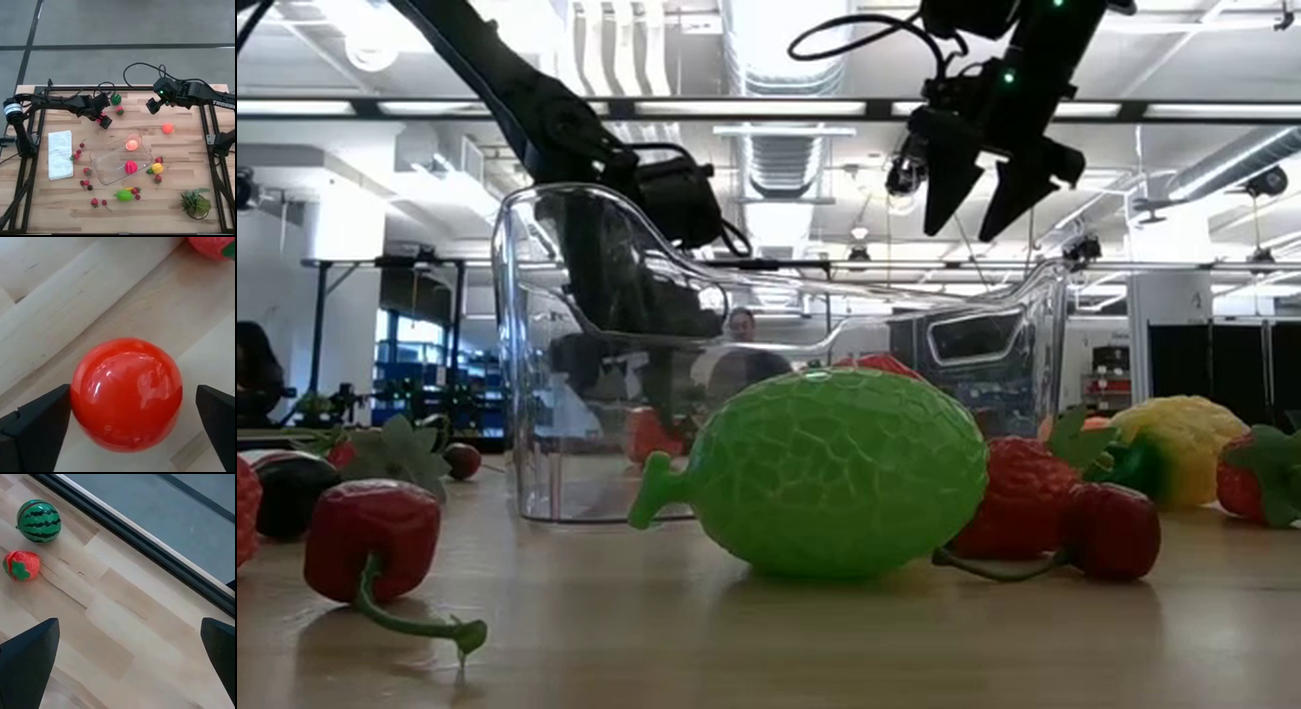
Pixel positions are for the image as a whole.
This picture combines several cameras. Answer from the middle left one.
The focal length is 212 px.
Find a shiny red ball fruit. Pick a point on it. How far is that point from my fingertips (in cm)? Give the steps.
Where the fingertips would meet: at (135, 393), depth: about 11.0 cm
Shiny red ball fruit: at (126, 394), depth: about 8.5 cm
Forward = object depth - fingertip depth = 8.5 - 11.0 = -2.5 cm
Right of the fingertips: about -0.6 cm
Down from the fingertips: about -0.4 cm
Straight-line distance = sqrt(forward^2 + right^2 + down^2) = sqrt((-2.5)^2 + (-0.6)^2 + (-0.4)^2) = 2.6 cm
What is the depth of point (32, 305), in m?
0.127
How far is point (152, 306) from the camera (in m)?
0.130
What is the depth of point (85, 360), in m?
0.096
